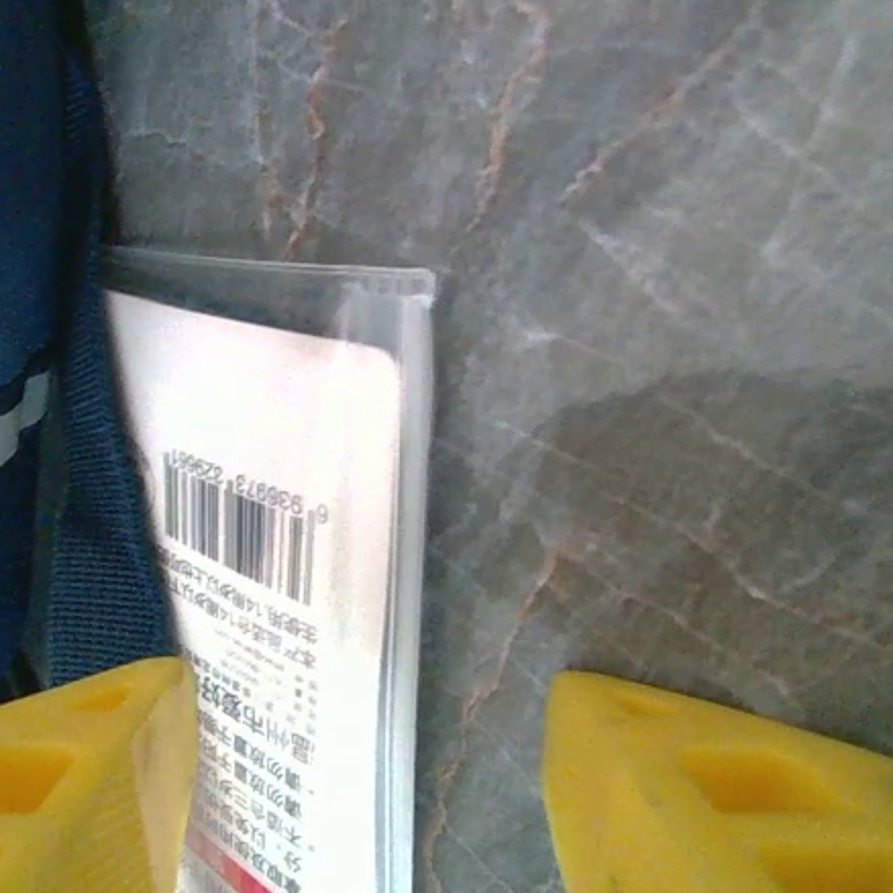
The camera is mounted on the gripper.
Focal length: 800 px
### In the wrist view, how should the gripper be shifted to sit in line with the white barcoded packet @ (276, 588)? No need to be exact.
left 13 mm, up 5 mm

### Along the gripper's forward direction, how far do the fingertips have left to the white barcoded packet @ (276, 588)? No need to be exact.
14 mm

